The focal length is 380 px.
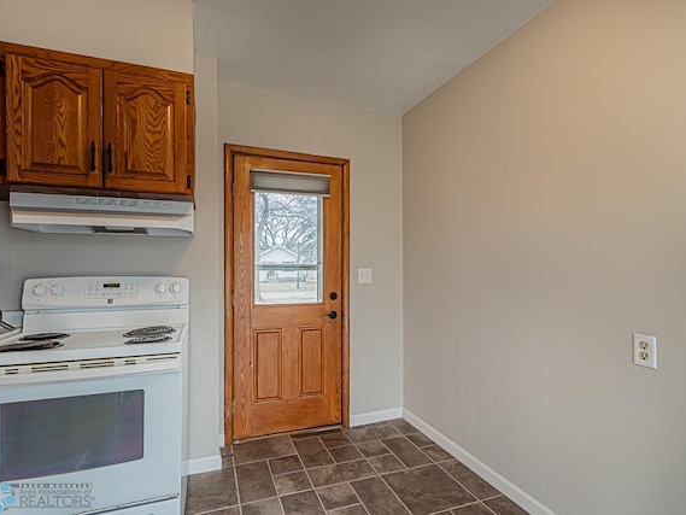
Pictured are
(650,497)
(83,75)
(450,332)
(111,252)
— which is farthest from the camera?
(450,332)

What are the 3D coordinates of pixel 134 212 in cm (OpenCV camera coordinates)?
(-108, -23, 201)

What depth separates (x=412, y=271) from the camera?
10.5 feet

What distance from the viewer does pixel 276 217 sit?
3.04m

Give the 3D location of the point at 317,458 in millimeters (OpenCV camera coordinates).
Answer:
(-171, 1385, 2634)

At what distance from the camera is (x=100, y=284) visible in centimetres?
215

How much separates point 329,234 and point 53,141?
6.13 ft

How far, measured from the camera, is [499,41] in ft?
7.39

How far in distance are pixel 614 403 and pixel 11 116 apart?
2893 mm

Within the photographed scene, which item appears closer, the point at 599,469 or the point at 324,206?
the point at 599,469

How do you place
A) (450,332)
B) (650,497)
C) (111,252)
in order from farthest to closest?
1. (450,332)
2. (111,252)
3. (650,497)

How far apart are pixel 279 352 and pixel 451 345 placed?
1325 mm

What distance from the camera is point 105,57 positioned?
1.99 metres

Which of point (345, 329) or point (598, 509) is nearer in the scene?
point (598, 509)

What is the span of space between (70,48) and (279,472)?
2.65 m

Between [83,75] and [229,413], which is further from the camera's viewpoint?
[229,413]

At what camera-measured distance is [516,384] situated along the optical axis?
7.01 ft

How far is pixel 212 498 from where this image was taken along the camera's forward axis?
86.2 inches

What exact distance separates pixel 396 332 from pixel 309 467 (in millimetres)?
1301

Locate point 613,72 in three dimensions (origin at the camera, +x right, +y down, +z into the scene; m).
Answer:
(1.18, -0.81, 1.63)

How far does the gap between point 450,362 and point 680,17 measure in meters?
2.17

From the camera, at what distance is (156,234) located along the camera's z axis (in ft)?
7.37

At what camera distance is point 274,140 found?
2999mm
